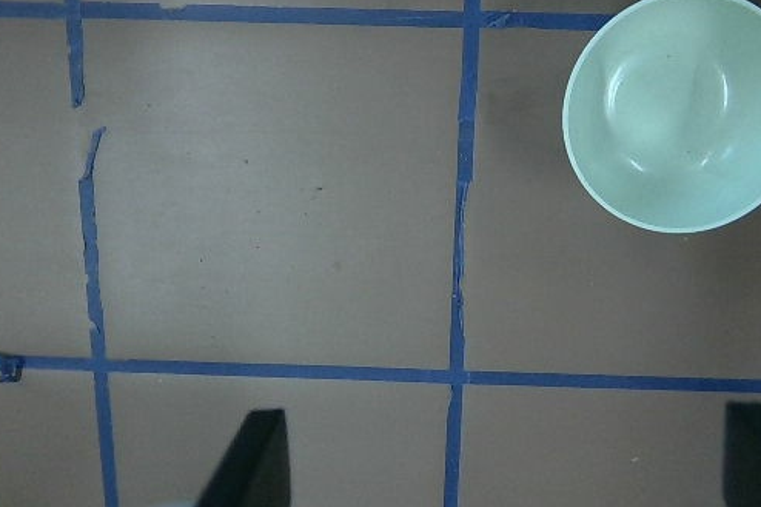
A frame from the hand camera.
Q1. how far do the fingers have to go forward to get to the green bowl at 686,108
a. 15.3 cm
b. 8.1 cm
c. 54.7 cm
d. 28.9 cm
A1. d

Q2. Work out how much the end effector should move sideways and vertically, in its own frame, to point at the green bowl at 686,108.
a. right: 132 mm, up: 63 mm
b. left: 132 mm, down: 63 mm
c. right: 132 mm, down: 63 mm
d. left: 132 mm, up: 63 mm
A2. a

